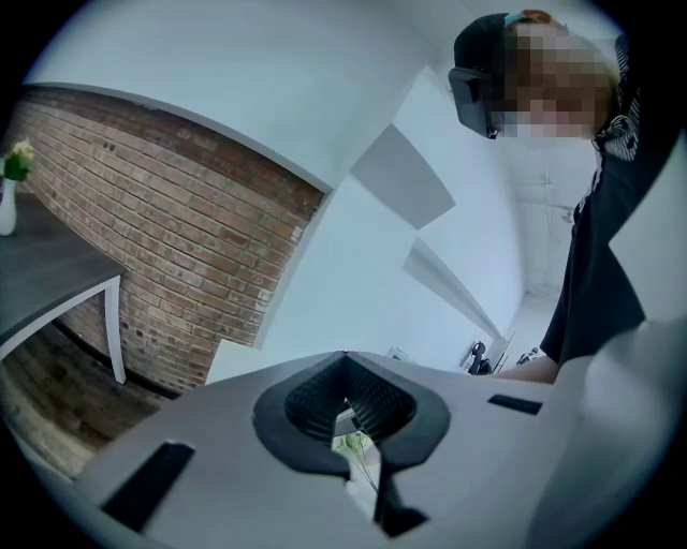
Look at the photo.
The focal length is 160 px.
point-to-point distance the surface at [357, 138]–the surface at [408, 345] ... 1400mm
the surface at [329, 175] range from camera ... 542mm
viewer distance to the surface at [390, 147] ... 426mm
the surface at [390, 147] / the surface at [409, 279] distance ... 798mm
